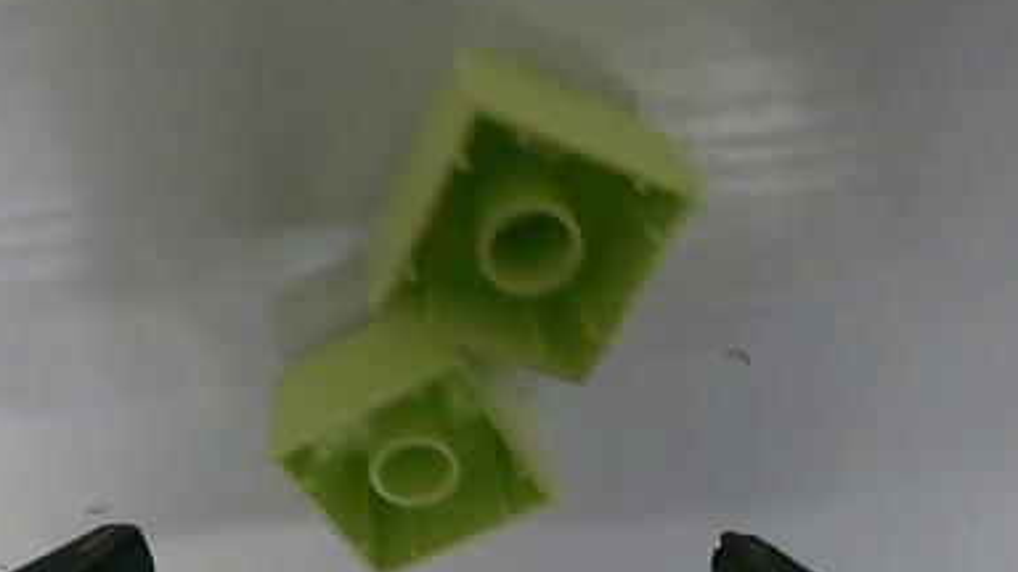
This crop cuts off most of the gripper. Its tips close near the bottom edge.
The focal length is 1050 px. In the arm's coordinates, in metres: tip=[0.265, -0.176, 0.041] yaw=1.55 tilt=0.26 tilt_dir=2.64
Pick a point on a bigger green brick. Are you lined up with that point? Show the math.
Bigger green brick: at (534, 250)
Where the gripper would land: (405, 509)
Offset right in the picture ≈ 0.017 m
Offset up in the picture ≈ 0.041 m
Picture right, in the arm's axes = (cos(yaw), sin(yaw)) = (cos(1.55), sin(1.55)) = (0.021, 1.000)
Picture up, in the arm's axes = (-sin(yaw), cos(yaw)) = (-1.000, 0.021)
Move = offset right · picture right + offset up · picture up = 0.017 · (0.021, 1.000) + 0.041 · (-1.000, 0.021) = (-0.041, 0.018) m
New position = tip + move = (0.265, -0.176) + (-0.041, 0.018) = (0.224, -0.158) m
Length of the move = √((-0.041)² + 0.018²) = 0.045 m
Lined up (within 0.02 m)? 0.045 ≥ 0.02, so no
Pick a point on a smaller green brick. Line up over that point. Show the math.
Smaller green brick: at (409, 470)
Where the gripper would land: (405, 509)
Offset right in the picture ≈ 0.001 m
Offset up in the picture ≈ 0.006 m
Picture right, in the arm's axes = (cos(yaw), sin(yaw)) = (cos(1.55), sin(1.55)) = (0.021, 1.000)
Picture up, in the arm's axes = (-sin(yaw), cos(yaw)) = (-1.000, 0.021)
Move = offset right · picture right + offset up · picture up = 0.001 · (0.021, 1.000) + 0.006 · (-1.000, 0.021) = (-0.006, 0.001) m
New position = tip + move = (0.265, -0.176) + (-0.006, 0.001) = (0.259, -0.175) m
Length of the move = √((-0.006)² + 0.001²) = 0.006 m
Lined up before moving (within 0.02 m)? 0.006 < 0.02, so yes
